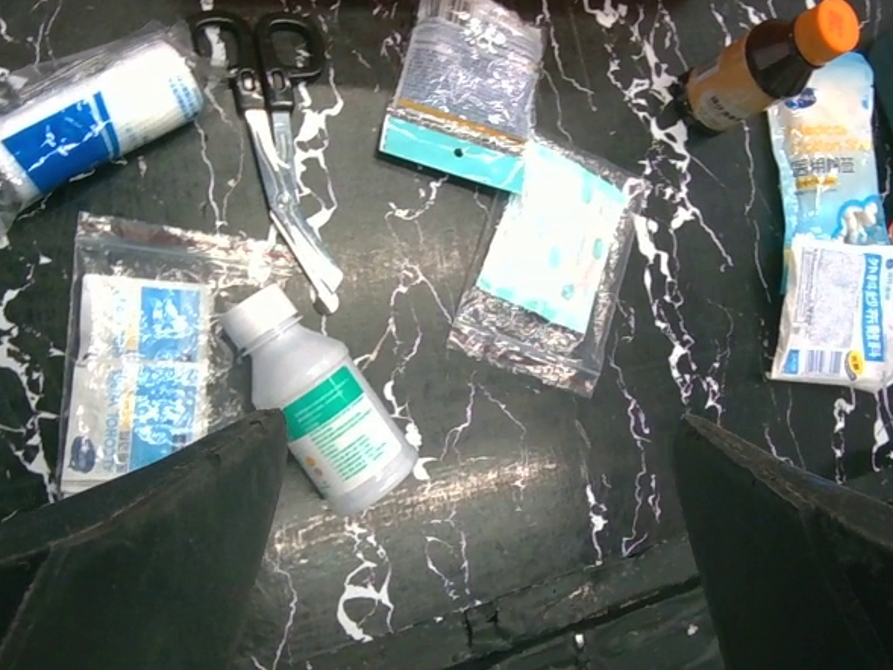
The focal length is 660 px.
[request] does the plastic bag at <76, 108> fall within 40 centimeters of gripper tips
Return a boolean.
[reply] true
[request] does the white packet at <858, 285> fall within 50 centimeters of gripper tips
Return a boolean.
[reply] true
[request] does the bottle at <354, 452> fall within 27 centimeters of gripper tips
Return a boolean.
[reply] true
